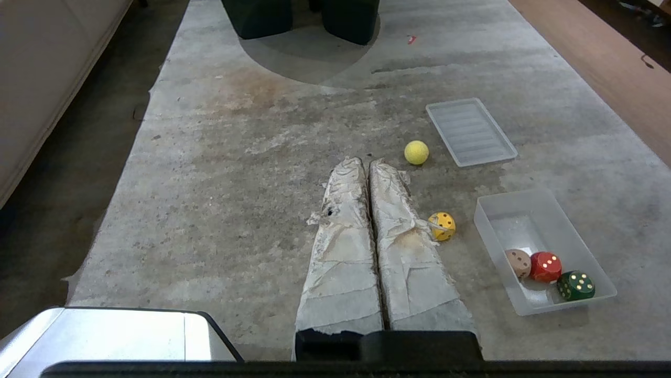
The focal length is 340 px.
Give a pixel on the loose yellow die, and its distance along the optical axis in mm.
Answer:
[443, 222], 777 mm

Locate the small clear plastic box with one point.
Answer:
(490, 231)

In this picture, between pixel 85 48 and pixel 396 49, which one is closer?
pixel 85 48

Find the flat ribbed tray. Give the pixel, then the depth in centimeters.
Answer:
(469, 131), 102.3 centimeters

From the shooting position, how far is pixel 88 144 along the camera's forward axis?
107.3cm

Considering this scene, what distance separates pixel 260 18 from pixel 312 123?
605mm

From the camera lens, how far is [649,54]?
1248 millimetres

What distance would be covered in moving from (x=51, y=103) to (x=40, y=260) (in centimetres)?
42.1

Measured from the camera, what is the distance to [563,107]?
1.081m

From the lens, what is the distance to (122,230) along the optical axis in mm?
867

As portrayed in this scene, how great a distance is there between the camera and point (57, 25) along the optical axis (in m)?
0.945

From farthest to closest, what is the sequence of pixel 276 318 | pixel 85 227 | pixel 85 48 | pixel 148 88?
pixel 148 88, pixel 85 48, pixel 85 227, pixel 276 318

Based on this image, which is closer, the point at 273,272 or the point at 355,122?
the point at 273,272

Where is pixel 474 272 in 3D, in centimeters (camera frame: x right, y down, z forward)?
(30.8, 18.5, 75.6)

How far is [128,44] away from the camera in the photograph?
4.748 feet

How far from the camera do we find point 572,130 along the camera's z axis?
1.015 m

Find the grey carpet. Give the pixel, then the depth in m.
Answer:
(220,173), 0.970 m

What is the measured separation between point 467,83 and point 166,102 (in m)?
1.058

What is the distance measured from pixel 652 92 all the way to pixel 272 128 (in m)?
1.267

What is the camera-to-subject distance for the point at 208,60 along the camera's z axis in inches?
52.76

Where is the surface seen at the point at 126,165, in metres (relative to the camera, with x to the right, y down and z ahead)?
(-0.635, -0.074, 1.009)
